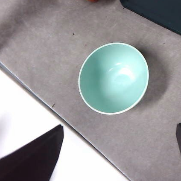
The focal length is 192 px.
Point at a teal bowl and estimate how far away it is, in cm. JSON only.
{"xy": [113, 78], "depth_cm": 36.7}
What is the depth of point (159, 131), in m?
0.32
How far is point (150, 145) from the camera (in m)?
0.32
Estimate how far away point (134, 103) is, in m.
0.28
